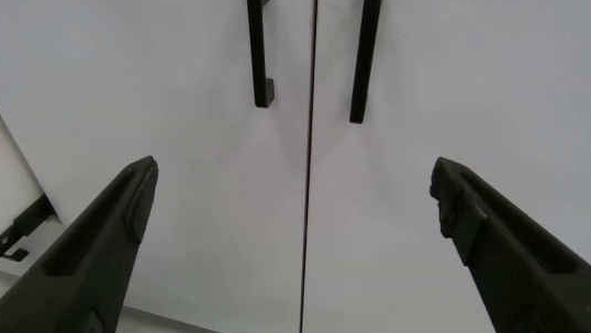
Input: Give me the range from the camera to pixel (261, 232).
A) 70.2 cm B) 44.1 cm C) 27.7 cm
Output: B
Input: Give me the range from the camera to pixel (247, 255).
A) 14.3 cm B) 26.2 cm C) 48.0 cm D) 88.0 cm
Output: C
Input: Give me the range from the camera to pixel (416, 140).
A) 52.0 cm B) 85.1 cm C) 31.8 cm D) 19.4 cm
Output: C
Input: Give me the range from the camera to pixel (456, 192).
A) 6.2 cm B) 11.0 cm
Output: B
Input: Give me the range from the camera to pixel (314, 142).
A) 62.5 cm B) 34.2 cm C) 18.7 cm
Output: B
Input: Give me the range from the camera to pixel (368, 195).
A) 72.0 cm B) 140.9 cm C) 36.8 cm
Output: C
